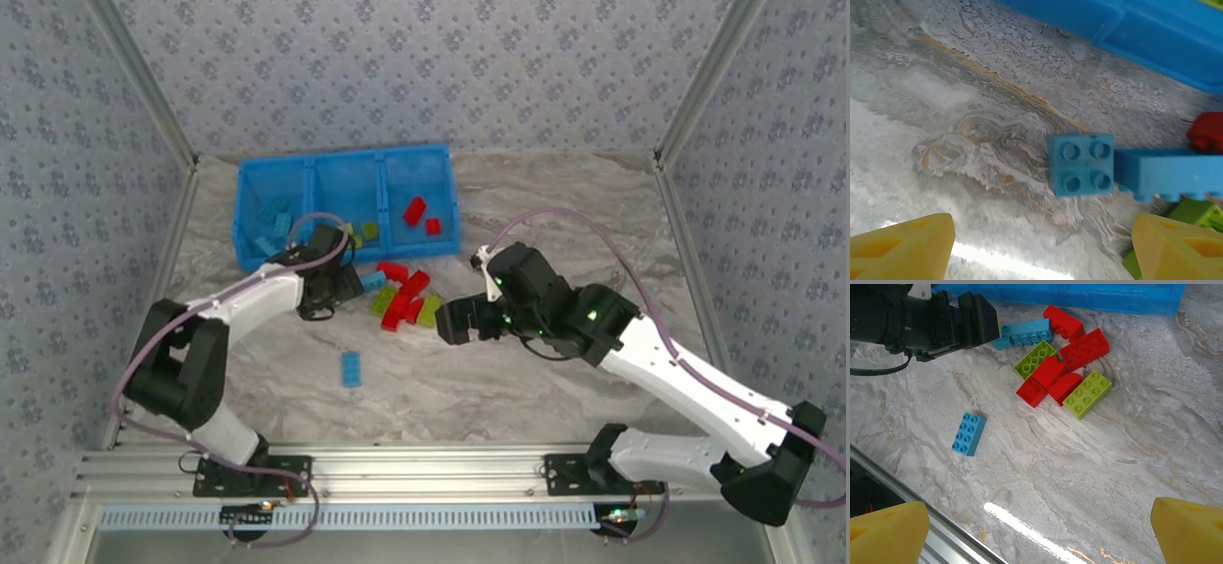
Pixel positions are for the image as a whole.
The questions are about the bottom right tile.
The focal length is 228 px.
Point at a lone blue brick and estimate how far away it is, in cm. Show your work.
Location: (969, 434)
Opposite edges: (961, 453), (975, 414)
Size in pixels = sqrt((975 - 961)^2 + (453 - 414)^2) = 41 px
Physical size: about 6.3 cm
Distance from the camera = focal length * physical size / size in pixels = 228 * 6.3 / 41 = 35.0 cm
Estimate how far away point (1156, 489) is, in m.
0.27
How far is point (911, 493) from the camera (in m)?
0.39
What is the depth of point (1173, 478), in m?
0.27
